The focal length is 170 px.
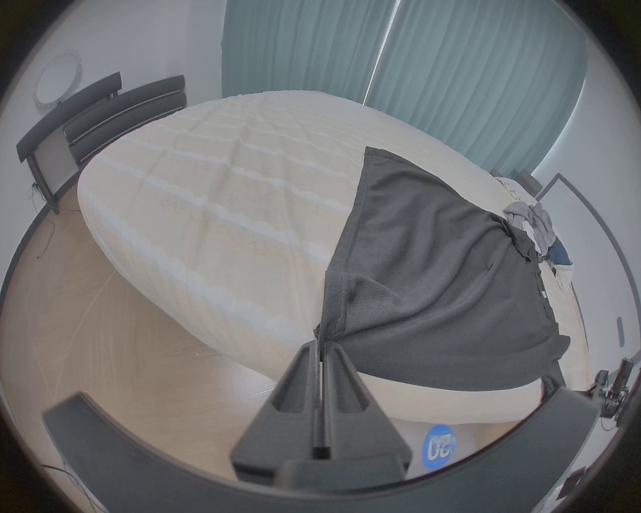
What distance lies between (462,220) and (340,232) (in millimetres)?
247

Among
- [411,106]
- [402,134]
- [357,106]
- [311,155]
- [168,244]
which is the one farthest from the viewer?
[411,106]

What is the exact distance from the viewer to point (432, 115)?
1027mm

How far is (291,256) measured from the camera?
15.5cm

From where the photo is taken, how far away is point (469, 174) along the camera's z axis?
0.562 m

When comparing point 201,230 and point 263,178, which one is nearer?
point 201,230

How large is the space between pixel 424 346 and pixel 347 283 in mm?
97

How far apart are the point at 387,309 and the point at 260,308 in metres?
0.104

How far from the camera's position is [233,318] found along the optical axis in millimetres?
124

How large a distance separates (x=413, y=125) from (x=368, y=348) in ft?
5.803

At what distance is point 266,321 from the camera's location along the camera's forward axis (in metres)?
0.125

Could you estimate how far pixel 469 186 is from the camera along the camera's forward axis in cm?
44.4

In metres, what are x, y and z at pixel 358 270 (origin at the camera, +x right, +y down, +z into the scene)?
(0.034, 0.012, 0.153)

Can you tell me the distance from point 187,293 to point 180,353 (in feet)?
1.524

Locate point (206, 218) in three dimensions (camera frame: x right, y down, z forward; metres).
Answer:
(-0.117, -0.040, 0.157)

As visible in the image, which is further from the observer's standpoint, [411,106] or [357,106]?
[411,106]

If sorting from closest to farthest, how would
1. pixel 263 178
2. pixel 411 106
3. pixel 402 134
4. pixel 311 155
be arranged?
pixel 263 178
pixel 311 155
pixel 402 134
pixel 411 106

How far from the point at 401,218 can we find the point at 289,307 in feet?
0.570

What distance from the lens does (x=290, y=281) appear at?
0.142 meters

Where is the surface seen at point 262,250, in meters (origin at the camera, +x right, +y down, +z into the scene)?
(-0.052, -0.006, 0.152)

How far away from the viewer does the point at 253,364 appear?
0.429 ft

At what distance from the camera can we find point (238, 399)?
35.9 cm

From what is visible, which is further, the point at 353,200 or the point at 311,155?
the point at 311,155
